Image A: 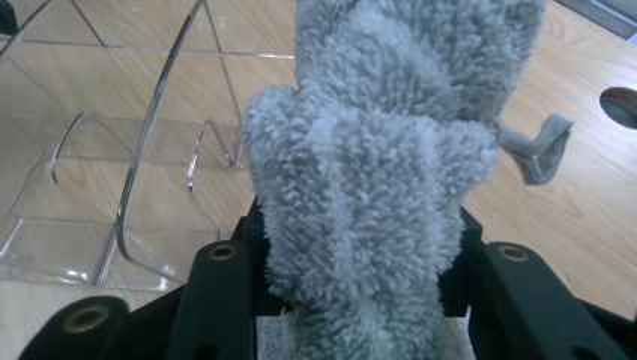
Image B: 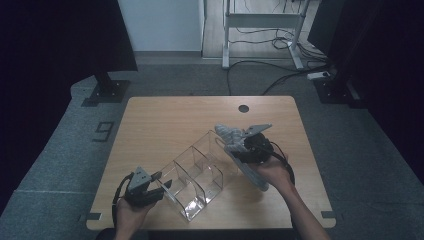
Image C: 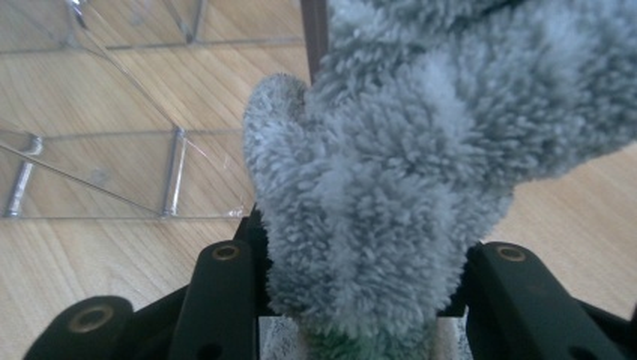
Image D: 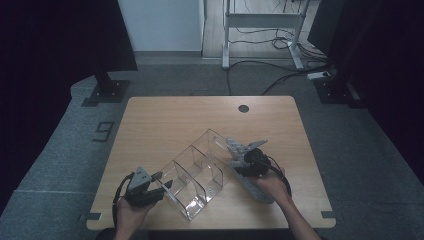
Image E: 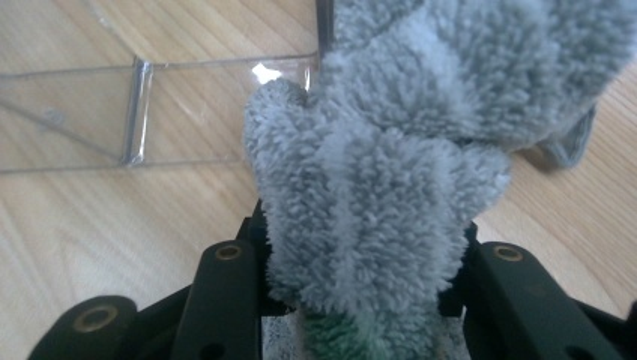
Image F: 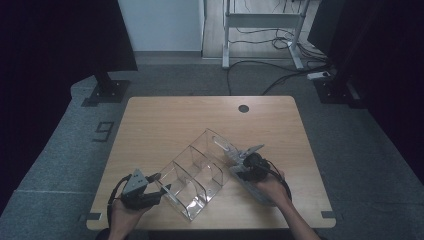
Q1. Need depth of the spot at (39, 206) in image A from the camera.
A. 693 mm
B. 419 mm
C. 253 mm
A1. C.

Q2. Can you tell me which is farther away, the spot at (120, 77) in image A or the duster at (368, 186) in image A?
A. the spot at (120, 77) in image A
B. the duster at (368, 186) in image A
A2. A.

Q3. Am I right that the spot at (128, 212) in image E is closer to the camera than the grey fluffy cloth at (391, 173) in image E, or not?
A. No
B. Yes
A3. A.

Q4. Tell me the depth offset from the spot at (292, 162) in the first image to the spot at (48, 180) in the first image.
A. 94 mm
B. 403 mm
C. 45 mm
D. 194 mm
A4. D.

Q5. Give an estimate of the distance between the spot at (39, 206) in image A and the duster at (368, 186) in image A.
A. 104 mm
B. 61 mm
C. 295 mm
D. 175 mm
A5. C.

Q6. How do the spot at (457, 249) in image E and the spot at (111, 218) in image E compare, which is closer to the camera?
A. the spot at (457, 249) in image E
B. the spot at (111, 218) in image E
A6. A.

